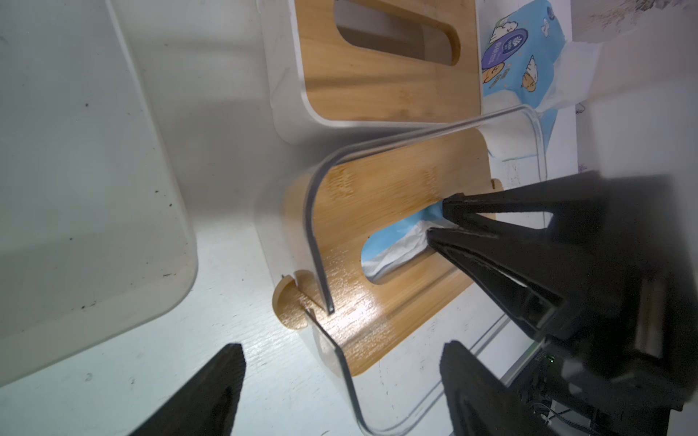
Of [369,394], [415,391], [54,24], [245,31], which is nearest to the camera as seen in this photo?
[54,24]

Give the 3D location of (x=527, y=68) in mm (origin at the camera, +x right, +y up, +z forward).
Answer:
(188, 141, 251)

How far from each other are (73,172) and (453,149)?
0.217 m

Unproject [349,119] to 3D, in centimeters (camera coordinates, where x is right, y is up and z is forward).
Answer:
(0.3, 5.4, 14.8)

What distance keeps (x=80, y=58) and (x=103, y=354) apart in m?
0.150

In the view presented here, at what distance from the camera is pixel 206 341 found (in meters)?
0.162

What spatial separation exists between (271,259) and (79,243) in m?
0.100

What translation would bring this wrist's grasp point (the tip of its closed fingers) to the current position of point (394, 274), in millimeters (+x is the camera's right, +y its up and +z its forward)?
(29, 18, 49)

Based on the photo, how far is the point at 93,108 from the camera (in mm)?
131

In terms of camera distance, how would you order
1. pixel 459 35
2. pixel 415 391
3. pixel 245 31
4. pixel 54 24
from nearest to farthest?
pixel 54 24 → pixel 245 31 → pixel 459 35 → pixel 415 391

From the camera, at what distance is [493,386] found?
6.8 cm

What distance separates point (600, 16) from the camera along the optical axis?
0.496 meters

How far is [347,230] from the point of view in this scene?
127 mm

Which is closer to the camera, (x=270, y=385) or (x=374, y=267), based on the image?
(x=374, y=267)

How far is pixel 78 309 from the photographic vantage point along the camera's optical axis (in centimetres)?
13.0

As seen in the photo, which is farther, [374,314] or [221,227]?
[221,227]

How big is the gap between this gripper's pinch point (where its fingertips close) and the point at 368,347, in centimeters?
4.5

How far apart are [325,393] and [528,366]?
369mm

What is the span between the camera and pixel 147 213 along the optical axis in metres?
0.144

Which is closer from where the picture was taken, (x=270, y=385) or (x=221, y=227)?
(x=221, y=227)

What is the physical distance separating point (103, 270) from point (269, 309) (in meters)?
0.098

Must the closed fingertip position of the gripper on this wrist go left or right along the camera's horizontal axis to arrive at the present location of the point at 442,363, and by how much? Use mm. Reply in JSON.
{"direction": "right", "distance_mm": 38}

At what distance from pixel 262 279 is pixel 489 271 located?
149 millimetres

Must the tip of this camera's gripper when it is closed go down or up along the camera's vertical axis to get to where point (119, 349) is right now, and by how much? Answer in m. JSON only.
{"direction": "down", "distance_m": 0.022}

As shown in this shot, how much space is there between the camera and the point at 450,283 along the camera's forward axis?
16.8 centimetres

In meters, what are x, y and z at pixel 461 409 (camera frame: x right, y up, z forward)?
(0.039, -0.061, 0.082)

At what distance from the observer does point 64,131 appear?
0.411 ft
